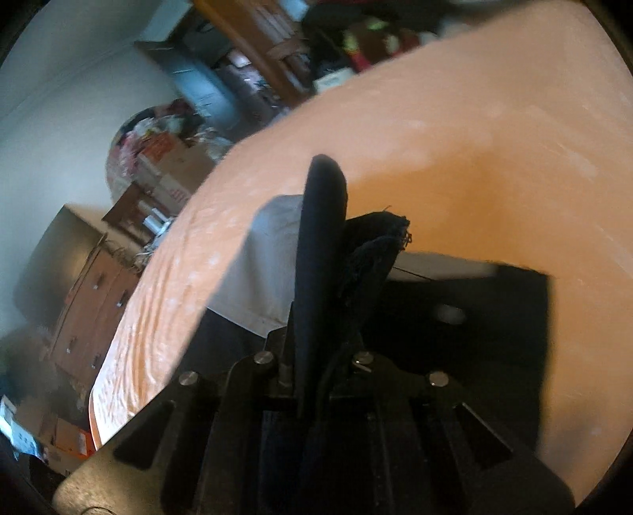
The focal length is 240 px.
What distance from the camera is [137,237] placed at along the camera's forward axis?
1.446m

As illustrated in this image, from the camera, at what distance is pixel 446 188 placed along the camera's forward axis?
0.210 m

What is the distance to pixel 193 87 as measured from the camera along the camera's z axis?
1.761 m

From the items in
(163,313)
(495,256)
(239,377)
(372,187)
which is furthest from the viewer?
(163,313)

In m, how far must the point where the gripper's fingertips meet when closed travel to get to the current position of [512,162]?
0.237

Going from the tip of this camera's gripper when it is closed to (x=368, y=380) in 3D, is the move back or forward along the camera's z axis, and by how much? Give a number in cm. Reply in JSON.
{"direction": "back", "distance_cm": 5.3}

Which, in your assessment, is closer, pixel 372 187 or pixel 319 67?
pixel 372 187

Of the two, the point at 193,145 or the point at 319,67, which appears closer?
the point at 319,67

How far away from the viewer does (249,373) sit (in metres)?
0.078

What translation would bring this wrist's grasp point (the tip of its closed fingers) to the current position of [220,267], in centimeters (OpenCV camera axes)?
(-15.7, -1.3, 26.1)

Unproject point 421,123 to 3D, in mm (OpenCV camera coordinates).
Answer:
(159, -191, 300)

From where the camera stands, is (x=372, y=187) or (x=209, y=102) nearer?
(x=372, y=187)

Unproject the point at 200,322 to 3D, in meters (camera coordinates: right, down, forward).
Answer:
(-0.166, 0.102, 0.321)

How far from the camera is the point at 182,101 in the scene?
1.704 m

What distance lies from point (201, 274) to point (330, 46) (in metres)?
1.340

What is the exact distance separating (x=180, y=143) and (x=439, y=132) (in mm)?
1951

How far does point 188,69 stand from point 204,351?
2.731m

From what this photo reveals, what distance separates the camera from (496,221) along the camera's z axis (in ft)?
0.516

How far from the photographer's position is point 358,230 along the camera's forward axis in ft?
0.401

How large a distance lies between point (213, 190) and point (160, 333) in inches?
21.22

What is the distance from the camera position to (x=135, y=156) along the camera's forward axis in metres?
1.313

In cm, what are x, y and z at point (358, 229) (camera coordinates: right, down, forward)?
(2.3, -1.2, 12.2)

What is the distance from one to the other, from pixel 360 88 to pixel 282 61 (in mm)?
1294

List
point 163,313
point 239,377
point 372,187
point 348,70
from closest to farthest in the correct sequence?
point 239,377, point 372,187, point 163,313, point 348,70

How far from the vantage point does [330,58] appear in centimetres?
105.9

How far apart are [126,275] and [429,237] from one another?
153.2cm

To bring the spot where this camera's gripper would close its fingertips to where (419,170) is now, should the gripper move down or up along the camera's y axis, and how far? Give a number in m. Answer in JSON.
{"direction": "up", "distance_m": 0.130}
